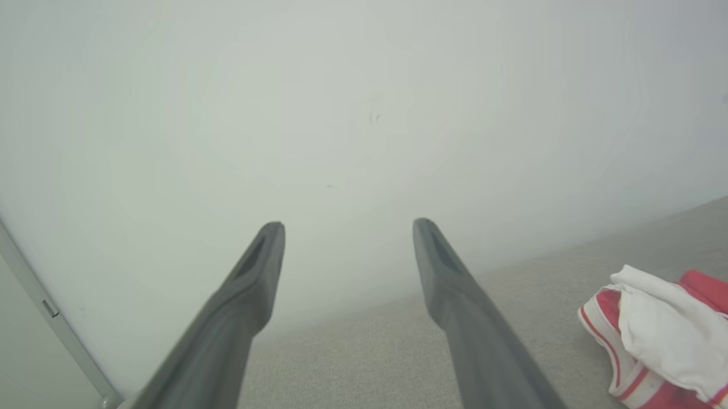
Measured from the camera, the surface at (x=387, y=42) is 51.8 centimeters away.
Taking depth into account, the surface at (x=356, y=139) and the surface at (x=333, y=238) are 18.2 centimeters apart.
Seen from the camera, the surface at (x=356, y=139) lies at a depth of 55.4 centimeters.
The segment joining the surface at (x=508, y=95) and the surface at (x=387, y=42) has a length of 22.8 centimeters.
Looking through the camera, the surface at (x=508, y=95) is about 55.7 centimeters away.
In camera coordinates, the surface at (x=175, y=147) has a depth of 53.0 centimeters.
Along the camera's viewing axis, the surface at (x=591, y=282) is 37.9 centimeters out.
